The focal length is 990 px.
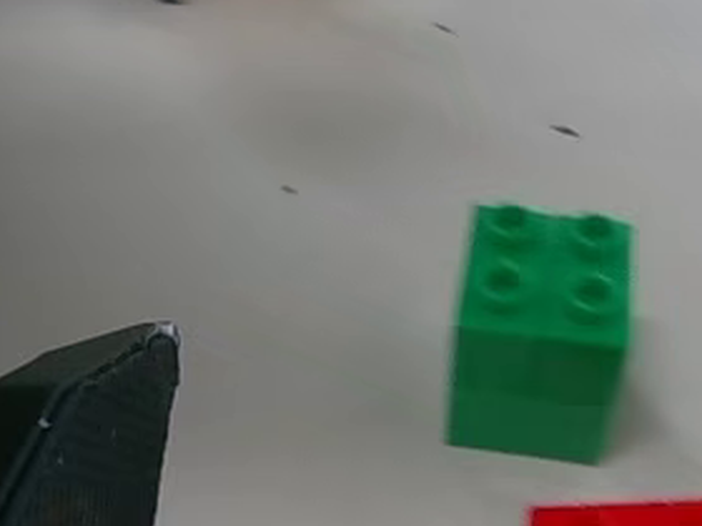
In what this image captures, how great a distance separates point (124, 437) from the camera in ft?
0.287

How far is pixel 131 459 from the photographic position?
0.291ft

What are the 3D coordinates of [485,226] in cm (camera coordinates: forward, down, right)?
(18.5, -0.7, 2.5)

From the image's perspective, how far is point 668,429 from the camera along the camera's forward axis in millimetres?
192

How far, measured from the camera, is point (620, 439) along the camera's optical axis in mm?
190

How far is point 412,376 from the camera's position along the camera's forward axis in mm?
202

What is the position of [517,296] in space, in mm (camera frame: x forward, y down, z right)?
(172, 6, 29)

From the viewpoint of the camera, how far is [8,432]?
7.3cm

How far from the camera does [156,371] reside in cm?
9.7

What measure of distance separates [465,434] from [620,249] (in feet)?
0.150

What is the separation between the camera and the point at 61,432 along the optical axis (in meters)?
0.074

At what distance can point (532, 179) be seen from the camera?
0.786 feet

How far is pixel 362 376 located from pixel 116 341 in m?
0.112

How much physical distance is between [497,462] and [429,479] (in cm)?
1.4

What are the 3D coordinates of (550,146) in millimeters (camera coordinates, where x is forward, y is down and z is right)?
(249, -30, 51)

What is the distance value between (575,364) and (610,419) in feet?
0.089
